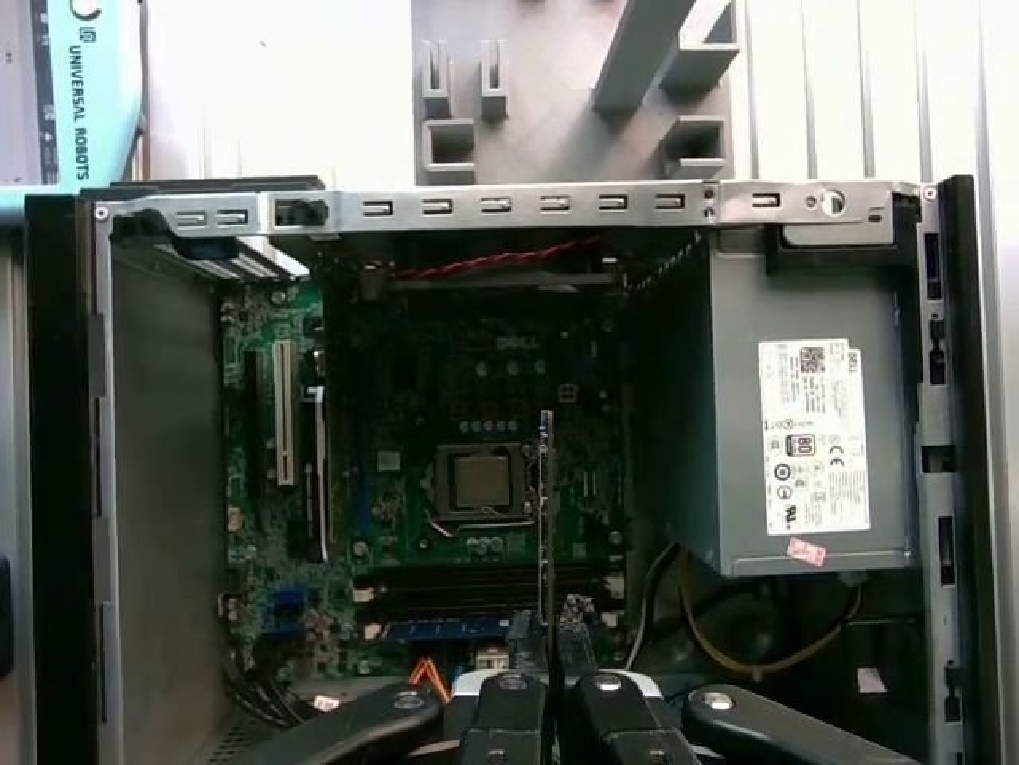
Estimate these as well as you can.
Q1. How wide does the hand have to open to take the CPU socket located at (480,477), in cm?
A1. It measures about 5.4 centimetres.

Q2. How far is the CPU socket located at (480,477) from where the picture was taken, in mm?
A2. About 383 millimetres.

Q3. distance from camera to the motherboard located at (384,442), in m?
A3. Somewhere near 0.387 metres.

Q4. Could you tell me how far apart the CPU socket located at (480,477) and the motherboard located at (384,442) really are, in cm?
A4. It comes to 6.2 centimetres.

